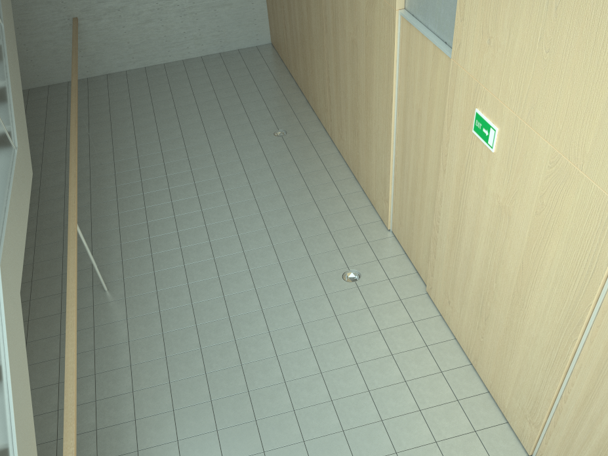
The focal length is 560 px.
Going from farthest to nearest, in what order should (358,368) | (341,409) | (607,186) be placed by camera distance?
(358,368)
(341,409)
(607,186)

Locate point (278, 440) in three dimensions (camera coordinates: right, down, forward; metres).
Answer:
(-0.20, 1.61, 4.11)

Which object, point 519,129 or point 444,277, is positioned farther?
point 444,277

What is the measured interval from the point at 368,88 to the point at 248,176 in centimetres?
200

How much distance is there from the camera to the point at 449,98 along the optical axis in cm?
438

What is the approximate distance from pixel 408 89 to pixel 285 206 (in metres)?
2.16

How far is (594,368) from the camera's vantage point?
3.04 metres

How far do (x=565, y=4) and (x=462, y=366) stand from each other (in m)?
2.64

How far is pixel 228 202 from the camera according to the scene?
7.02 metres

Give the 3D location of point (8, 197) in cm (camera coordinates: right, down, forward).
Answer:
(-204, -19, 412)

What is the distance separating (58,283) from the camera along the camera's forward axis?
6021 mm

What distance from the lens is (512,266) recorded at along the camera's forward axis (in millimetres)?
3753

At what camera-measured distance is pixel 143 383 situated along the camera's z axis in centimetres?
474

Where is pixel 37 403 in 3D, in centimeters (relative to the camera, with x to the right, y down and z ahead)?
(-232, 147, 464)

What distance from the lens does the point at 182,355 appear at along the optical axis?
4975mm

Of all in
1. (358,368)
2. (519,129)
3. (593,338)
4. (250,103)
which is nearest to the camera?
(593,338)

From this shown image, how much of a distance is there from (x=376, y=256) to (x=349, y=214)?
31.8 inches

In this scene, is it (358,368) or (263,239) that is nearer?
(358,368)

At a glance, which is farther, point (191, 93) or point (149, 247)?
point (191, 93)

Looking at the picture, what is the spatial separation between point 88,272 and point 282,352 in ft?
8.24

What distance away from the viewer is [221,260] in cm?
610

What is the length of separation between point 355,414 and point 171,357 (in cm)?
180

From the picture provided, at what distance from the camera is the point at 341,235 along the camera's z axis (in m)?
6.27
